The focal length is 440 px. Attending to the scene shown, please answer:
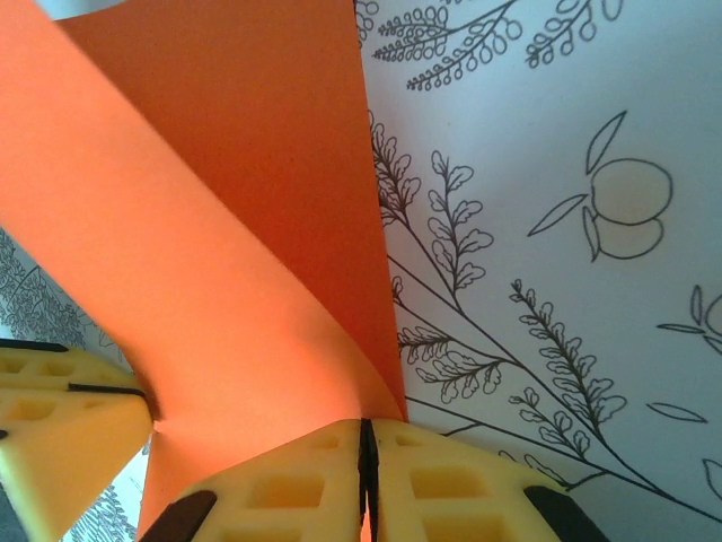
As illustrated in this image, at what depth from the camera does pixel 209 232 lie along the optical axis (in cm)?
9.5

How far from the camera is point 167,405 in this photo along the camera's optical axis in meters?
0.134

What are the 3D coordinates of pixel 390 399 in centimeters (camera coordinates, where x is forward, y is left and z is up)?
(8.7, -0.5, -2.5)

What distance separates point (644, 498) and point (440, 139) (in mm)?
64

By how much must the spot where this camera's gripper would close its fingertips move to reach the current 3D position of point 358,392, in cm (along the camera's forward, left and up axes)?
(-0.3, 0.2, 1.1)

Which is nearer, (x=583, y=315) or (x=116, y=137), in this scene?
(x=583, y=315)

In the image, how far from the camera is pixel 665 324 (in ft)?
0.194

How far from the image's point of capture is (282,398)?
0.104m

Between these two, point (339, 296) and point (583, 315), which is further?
point (339, 296)

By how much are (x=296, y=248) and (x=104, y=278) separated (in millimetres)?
72

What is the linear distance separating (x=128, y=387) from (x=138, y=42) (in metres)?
0.100

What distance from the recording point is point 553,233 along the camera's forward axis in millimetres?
64

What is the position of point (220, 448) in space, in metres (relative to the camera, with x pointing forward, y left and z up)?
(0.125, 0.041, -0.051)

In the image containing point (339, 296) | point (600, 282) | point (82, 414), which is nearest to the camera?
point (600, 282)

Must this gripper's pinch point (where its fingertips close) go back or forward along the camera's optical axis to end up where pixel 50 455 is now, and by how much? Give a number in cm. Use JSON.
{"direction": "forward", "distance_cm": 1.8}

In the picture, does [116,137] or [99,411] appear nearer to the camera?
[116,137]

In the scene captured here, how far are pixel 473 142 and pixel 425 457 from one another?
2.00 inches

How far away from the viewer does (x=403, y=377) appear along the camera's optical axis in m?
0.085

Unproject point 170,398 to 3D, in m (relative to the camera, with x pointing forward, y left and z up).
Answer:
(0.131, 0.058, -0.038)

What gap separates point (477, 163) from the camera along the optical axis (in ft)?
0.221

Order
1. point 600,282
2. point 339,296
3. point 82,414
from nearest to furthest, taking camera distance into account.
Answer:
1. point 600,282
2. point 339,296
3. point 82,414

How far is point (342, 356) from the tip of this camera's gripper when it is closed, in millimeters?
20

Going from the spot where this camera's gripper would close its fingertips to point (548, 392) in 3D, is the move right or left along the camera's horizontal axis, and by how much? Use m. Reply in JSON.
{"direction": "right", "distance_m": 0.029}

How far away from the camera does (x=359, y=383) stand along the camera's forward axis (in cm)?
9.0

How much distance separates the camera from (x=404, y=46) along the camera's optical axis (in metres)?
0.069

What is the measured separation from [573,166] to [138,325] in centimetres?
11.7

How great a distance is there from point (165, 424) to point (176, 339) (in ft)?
0.127
